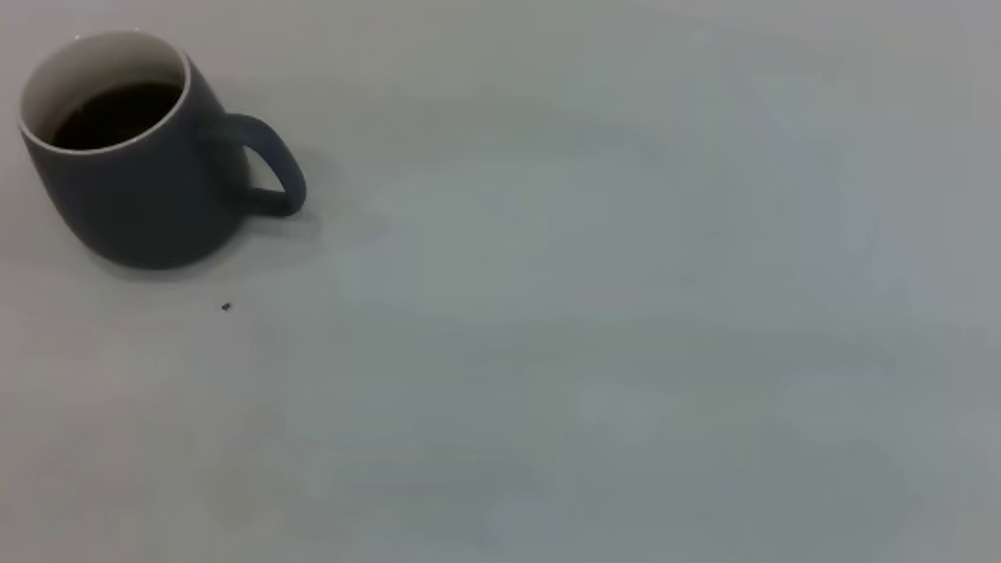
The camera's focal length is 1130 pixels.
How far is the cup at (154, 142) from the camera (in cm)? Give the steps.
Actual span ≈ 11.9 cm
Endpoints: (100, 34), (210, 254)
Apparent span = √((210 - 100)² + (254 - 34)²) = 246 px
Distance = focal length × actual span / apparent span = 1130 × 11.9 / 246 = 54.7 cm
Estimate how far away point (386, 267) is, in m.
0.578
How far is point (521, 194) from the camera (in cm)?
60.2
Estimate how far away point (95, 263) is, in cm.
57.9
